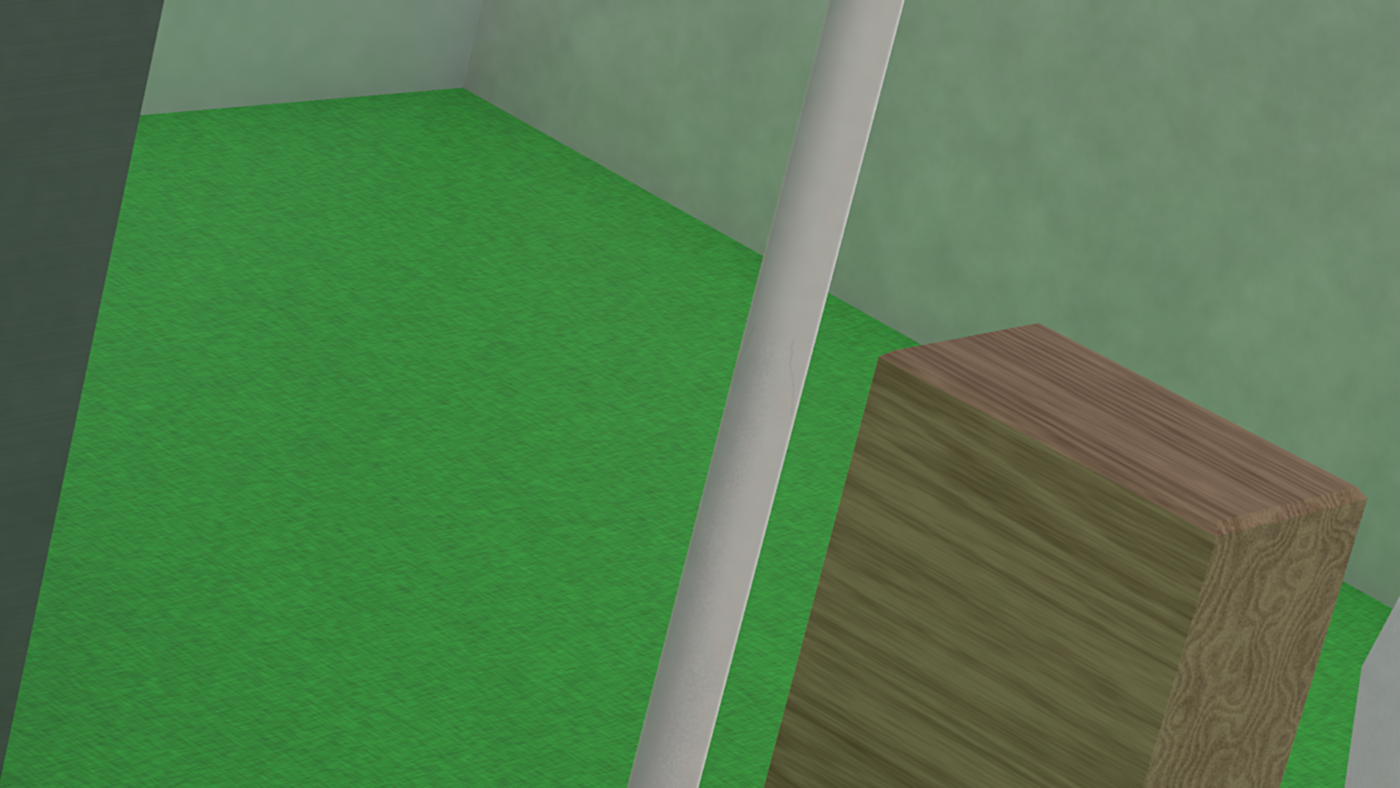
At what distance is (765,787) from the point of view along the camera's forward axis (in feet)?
7.16

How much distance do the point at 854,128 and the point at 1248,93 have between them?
10.585 feet

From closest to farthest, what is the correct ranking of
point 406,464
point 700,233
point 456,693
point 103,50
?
1. point 103,50
2. point 456,693
3. point 406,464
4. point 700,233

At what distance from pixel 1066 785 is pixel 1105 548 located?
0.10m

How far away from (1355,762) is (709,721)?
0.517 feet

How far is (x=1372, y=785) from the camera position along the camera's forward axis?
0.86 metres

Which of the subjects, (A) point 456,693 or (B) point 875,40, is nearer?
(B) point 875,40

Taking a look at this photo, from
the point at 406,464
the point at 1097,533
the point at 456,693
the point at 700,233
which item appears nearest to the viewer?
the point at 1097,533

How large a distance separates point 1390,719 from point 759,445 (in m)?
0.17

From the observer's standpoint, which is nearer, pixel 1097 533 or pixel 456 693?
pixel 1097 533

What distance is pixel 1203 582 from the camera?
2.03 metres

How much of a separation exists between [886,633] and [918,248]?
2031mm

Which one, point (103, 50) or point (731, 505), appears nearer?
point (731, 505)

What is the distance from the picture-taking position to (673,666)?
0.74 metres

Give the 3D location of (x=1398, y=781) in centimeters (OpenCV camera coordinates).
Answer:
(11.1, 6.2, 85.7)

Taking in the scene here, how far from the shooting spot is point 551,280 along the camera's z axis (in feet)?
13.43

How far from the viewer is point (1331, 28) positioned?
3857mm

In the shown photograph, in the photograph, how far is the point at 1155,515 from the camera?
2.04 metres

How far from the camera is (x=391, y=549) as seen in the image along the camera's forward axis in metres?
3.54

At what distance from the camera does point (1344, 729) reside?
3.64 metres

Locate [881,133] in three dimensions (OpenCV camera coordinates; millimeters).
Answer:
(140, -202, 4163)

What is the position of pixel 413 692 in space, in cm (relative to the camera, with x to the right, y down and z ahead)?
(-17.8, 18.6, 334.4)

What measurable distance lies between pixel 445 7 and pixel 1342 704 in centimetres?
111.7
